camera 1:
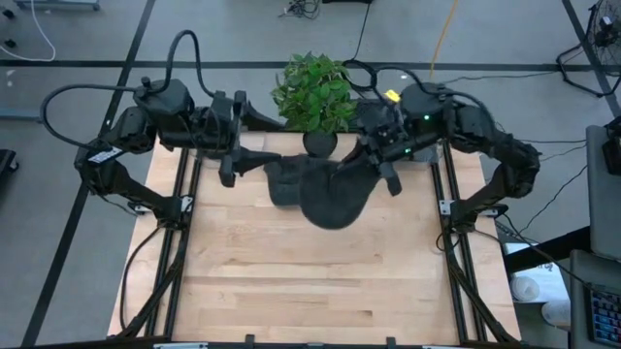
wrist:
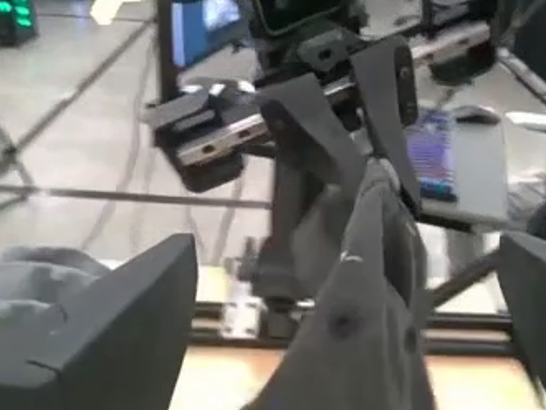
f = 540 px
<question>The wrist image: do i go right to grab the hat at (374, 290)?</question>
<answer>Yes</answer>
